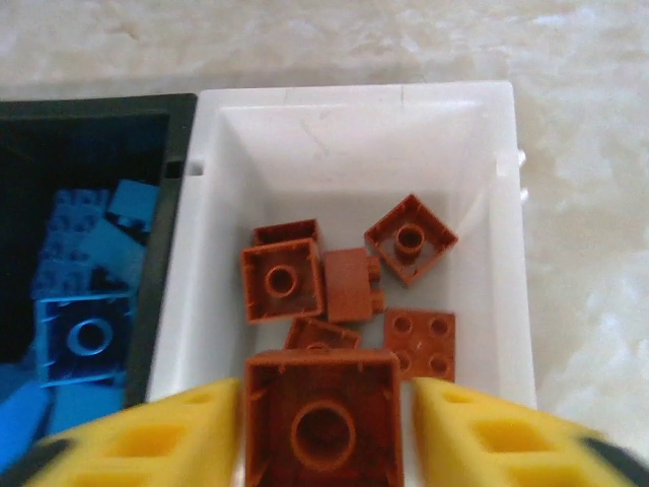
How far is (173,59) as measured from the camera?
0.269 m

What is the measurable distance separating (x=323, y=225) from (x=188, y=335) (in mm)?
103

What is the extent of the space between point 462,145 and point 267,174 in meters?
0.095

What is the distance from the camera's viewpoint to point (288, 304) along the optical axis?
6.86 inches

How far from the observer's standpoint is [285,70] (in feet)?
0.830

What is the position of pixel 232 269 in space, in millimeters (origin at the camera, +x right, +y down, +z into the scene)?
(-40, 9, 173)

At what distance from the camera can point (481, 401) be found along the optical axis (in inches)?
3.05

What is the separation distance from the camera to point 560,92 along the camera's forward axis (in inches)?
8.77

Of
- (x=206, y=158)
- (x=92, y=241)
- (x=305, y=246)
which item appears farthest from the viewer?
(x=92, y=241)

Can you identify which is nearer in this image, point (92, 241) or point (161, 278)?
point (161, 278)

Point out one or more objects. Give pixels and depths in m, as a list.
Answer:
- bricks (281, 281): 0.175 m
- orange-brown brick (322, 427): 0.095 m
- trays (355, 133): 0.164 m

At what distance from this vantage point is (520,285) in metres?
0.124

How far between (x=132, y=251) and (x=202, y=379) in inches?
3.32

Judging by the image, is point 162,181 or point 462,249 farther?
point 462,249

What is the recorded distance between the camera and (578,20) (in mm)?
233

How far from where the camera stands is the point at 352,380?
0.094 meters

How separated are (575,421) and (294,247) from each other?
15.0 centimetres

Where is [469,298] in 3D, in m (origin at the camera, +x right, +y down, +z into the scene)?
(0.059, 0.021, 0.162)
